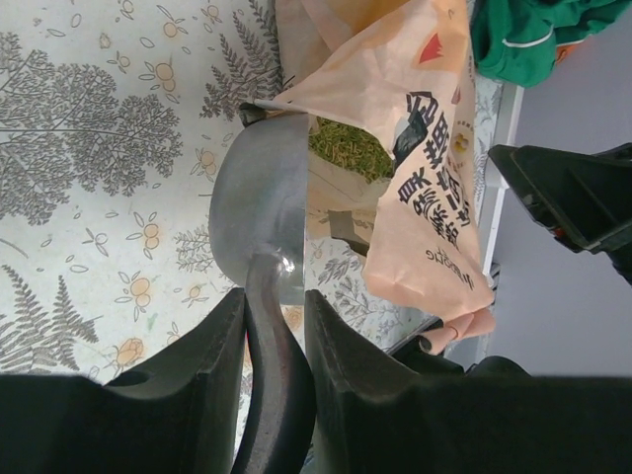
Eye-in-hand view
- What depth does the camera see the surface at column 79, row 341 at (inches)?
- 9.4 inches.
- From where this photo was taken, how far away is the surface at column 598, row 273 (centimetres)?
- 69.3 centimetres.
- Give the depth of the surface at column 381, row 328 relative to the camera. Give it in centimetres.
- 51.4 centimetres.
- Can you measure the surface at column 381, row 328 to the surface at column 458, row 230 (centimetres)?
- 21.3 centimetres.
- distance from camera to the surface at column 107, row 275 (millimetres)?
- 244 millimetres.
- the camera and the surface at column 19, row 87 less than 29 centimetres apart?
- Yep.
